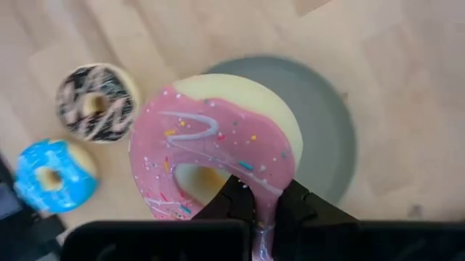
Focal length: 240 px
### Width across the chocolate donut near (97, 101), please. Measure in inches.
Approximately 3.1 inches

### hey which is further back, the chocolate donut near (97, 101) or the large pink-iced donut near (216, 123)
The chocolate donut

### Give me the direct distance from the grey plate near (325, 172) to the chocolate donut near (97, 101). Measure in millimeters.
Approximately 244 millimeters

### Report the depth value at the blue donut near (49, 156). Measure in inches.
Approximately 9.5 inches

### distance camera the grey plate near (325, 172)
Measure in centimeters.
Approximately 24.7 centimeters

